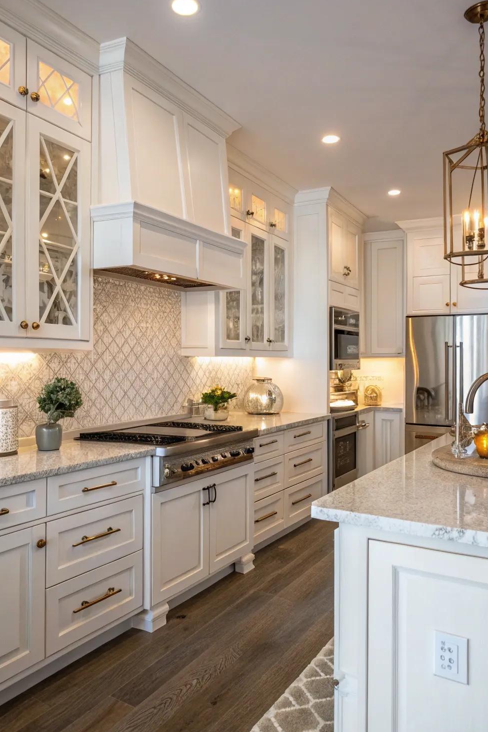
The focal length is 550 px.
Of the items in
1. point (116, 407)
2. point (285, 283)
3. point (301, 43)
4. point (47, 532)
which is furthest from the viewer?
point (285, 283)

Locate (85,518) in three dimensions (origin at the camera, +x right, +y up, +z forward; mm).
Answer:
(-676, -648, 2337)

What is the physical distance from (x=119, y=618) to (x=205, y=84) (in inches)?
110

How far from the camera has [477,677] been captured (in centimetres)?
139

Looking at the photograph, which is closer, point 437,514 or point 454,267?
point 437,514

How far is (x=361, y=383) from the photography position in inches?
259

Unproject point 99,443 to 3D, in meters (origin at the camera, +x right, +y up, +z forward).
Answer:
(-0.74, -0.39, 2.80)

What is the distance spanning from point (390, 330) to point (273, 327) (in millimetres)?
1934

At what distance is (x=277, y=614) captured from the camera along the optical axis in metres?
2.91

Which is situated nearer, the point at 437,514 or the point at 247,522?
the point at 437,514

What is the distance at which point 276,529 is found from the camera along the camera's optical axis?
13.1 ft

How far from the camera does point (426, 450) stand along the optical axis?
2675 millimetres

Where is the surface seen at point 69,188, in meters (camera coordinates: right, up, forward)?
(-0.83, 0.84, 2.61)

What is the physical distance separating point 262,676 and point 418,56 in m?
2.97

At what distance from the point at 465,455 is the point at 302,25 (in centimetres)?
201

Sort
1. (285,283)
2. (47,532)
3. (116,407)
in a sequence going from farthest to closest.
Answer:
(285,283) → (116,407) → (47,532)

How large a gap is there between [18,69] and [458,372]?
444cm

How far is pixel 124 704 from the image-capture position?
2.11 m

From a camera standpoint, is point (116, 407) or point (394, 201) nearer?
point (116, 407)

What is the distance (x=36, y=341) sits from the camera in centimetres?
242

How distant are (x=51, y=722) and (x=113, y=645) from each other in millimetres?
566

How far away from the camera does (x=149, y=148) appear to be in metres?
2.89

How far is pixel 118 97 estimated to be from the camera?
2.74 metres
